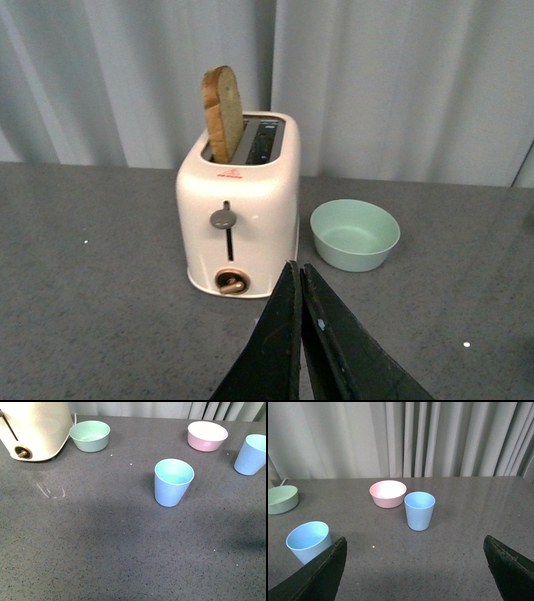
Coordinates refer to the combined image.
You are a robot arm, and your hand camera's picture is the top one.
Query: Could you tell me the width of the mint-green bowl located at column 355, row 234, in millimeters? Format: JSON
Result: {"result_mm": 117}
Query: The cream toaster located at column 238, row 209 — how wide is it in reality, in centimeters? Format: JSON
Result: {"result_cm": 12.3}
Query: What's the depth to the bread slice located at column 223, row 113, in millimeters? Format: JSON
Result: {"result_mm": 354}
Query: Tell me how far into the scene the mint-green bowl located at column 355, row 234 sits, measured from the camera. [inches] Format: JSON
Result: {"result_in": 19.9}
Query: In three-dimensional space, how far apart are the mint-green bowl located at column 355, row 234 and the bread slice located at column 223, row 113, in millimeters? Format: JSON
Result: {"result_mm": 275}
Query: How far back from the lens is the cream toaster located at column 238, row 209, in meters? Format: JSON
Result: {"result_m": 0.312}
